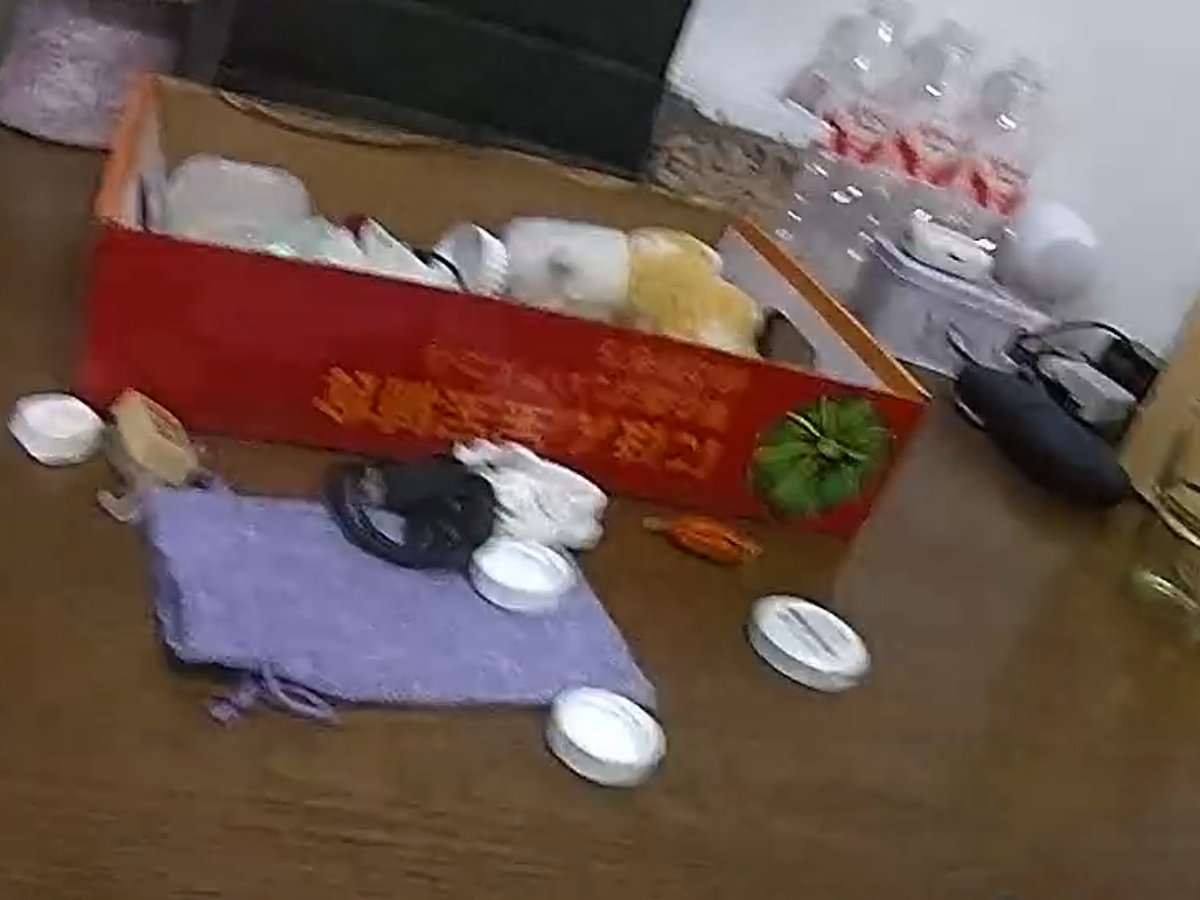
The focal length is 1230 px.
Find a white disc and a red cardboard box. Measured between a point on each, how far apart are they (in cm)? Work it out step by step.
White disc: pixel (808, 643), depth ≈ 41.5 cm
Red cardboard box: pixel (450, 384), depth ≈ 42.1 cm
Offset in the image plane ≈ 15.2 cm
Depth offset = 42.1 - 41.5 = 0.6 cm
Straight-line distance = √(offset in the image plane² + depth offset²) = √(15.2² + 0.6²) = 15.2 cm
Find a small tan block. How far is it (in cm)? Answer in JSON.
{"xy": [152, 439], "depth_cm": 36.5}
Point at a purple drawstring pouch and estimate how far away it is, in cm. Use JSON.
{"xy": [353, 599], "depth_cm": 35.5}
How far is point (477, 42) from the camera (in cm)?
64.0
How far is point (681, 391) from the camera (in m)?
0.447
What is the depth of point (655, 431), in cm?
45.6
